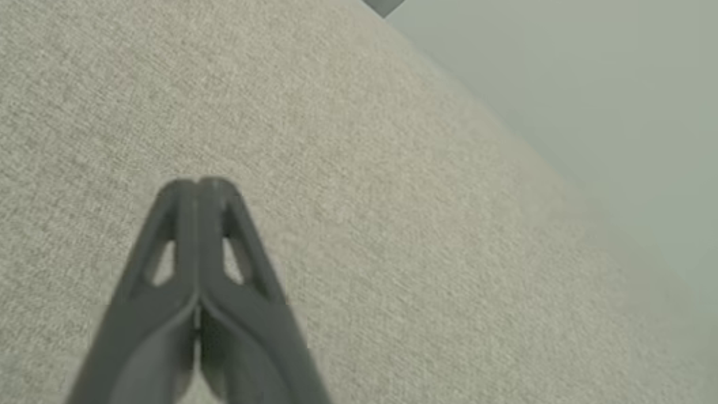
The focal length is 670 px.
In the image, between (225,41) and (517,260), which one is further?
(517,260)

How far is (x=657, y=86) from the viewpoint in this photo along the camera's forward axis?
852 mm

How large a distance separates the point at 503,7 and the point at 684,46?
0.638 ft

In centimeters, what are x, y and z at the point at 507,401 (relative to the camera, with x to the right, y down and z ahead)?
(5.4, 7.6, 27.9)

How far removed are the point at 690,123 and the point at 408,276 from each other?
28.67 inches

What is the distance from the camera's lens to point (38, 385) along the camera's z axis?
14.0cm

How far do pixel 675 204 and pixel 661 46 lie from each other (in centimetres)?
26.9

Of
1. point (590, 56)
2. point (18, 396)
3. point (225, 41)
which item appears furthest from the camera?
point (590, 56)

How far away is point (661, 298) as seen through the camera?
1.671 feet

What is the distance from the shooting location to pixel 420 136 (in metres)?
0.352

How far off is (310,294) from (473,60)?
65.5 centimetres

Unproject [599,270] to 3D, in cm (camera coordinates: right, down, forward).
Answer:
(13.5, 4.0, 44.2)

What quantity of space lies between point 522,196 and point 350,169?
162mm

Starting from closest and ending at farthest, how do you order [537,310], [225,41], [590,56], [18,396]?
1. [18,396]
2. [225,41]
3. [537,310]
4. [590,56]

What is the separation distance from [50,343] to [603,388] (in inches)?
10.86

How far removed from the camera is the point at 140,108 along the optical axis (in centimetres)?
20.6

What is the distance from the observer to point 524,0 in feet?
2.523

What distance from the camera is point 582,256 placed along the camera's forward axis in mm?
434

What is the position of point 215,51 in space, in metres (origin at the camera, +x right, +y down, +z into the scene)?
(-0.055, -0.058, 0.255)

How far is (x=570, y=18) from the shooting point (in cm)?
78.4

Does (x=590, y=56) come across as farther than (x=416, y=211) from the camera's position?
Yes

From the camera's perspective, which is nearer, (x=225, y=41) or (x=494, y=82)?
(x=225, y=41)

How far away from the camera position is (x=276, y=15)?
312 mm
